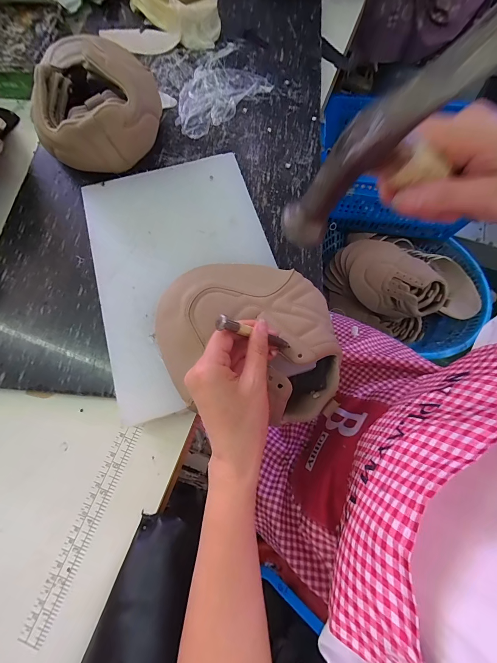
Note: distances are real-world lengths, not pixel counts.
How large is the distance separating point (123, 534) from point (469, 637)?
27.1 cm

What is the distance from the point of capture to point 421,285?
709mm

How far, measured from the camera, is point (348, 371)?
501 millimetres

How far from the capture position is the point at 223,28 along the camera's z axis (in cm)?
46.8

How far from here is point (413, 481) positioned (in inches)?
6.73

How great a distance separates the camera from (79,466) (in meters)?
0.292

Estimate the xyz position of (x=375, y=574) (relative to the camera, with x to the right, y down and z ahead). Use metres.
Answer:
(0.073, 0.139, 0.166)

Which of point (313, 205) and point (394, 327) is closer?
point (313, 205)

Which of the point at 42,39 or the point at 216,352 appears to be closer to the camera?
the point at 216,352

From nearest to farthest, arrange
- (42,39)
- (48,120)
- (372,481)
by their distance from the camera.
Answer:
(372,481) → (48,120) → (42,39)

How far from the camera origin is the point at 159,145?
404mm

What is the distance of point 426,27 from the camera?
0.740 metres

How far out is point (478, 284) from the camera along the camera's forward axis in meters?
0.842

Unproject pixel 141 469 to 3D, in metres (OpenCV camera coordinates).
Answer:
(-0.108, 0.139, 0.293)

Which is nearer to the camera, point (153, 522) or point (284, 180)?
point (153, 522)

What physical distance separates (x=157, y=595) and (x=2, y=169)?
555mm

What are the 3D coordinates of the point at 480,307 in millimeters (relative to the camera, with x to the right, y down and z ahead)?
(644, -66, 806)

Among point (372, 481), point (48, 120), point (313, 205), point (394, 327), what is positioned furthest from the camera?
point (394, 327)

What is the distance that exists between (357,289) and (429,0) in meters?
0.710

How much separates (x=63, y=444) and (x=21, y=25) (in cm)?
59.9

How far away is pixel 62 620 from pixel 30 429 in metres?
0.171

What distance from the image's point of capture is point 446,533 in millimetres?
161

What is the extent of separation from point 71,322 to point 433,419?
0.356 m
